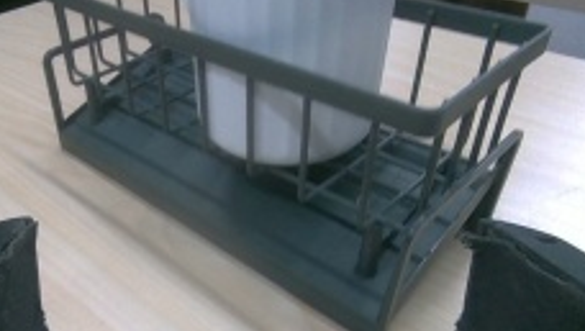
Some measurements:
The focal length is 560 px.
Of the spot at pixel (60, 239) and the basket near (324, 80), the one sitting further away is the spot at pixel (60, 239).
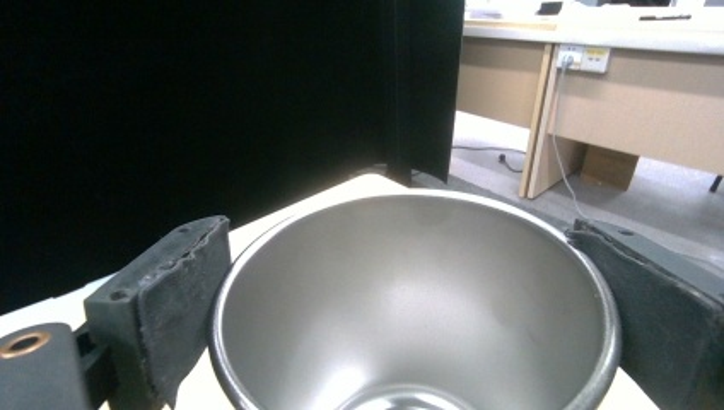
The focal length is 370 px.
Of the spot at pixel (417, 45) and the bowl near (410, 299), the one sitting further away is the spot at pixel (417, 45).
